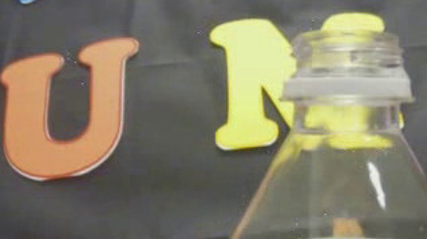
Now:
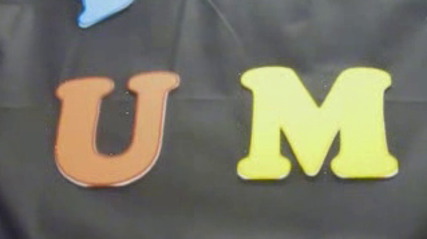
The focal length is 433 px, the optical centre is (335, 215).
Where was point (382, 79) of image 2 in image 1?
[373, 24]
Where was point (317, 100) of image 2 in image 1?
[301, 52]
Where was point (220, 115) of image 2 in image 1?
[189, 79]
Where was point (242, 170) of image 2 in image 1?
[222, 139]
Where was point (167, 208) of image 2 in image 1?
[139, 194]
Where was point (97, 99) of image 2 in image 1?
[45, 78]
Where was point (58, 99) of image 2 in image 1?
[2, 85]
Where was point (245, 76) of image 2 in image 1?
[215, 32]
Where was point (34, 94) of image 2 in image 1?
out of view
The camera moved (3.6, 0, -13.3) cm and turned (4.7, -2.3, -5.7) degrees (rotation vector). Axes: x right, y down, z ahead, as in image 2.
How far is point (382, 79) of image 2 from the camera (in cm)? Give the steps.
Match in image 1: (373, 24)
Lens distortion: too large to triangulate
Depth: about 88.2 cm
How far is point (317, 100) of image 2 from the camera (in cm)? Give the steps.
Match in image 1: (301, 52)
Lens distortion: too large to triangulate
Depth: about 86.6 cm
